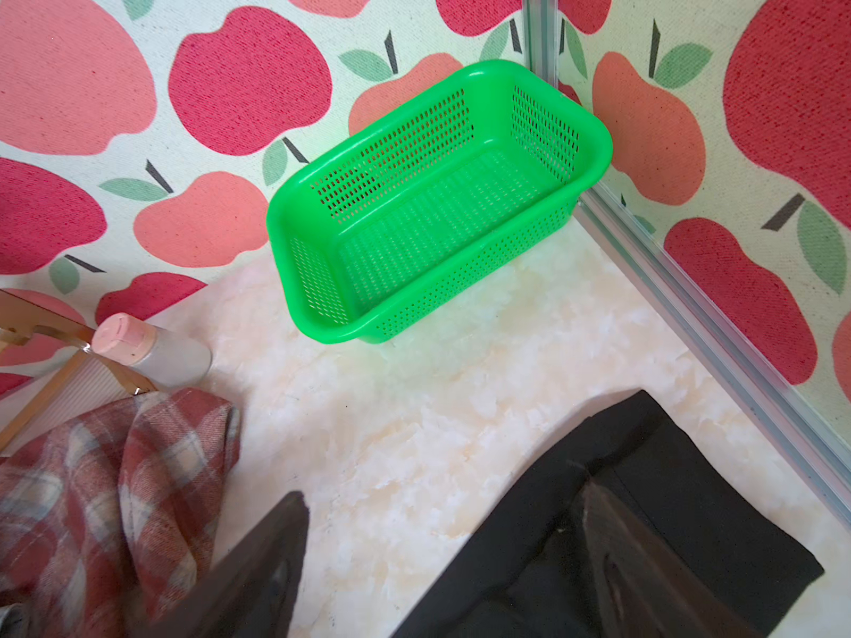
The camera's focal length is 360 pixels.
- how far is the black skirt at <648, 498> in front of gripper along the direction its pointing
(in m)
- 0.122 m
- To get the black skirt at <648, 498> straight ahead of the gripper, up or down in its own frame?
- Down
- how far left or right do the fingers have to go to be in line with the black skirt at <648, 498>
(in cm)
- Right: 15.6 cm
